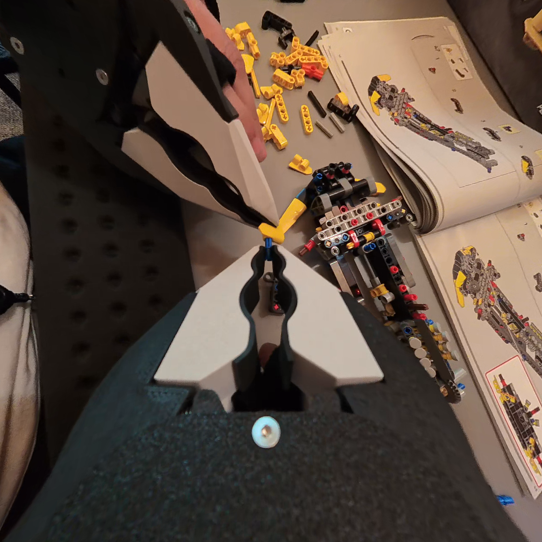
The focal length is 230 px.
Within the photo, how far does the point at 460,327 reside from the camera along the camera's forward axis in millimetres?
229

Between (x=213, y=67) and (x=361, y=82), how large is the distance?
0.236 m

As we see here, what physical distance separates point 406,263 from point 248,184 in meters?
0.186

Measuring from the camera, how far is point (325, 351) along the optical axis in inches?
2.80

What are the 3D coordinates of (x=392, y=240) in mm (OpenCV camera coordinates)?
(115, -29, 219)

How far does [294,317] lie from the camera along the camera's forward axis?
83mm

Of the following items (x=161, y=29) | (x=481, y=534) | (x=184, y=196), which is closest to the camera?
(x=481, y=534)

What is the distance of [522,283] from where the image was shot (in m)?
0.253

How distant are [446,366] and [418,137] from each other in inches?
8.94

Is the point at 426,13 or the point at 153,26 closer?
the point at 153,26

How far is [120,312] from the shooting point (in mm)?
159

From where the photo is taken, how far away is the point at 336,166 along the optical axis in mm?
203

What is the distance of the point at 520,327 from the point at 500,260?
0.237 feet

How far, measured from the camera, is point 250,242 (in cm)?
20.8

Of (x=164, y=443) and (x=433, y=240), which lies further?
(x=433, y=240)

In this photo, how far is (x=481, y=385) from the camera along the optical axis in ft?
0.728

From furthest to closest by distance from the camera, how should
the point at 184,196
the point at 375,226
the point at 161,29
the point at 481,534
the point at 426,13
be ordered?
the point at 426,13, the point at 375,226, the point at 184,196, the point at 161,29, the point at 481,534

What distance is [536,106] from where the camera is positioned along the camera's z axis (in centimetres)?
28.9

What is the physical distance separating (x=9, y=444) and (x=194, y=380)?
0.207m

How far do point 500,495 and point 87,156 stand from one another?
449 mm

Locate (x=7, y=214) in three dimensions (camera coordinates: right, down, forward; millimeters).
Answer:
(-208, -44, 184)

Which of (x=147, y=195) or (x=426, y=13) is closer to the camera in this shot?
(x=147, y=195)

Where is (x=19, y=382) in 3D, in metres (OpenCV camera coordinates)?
(-0.177, 0.078, 0.162)
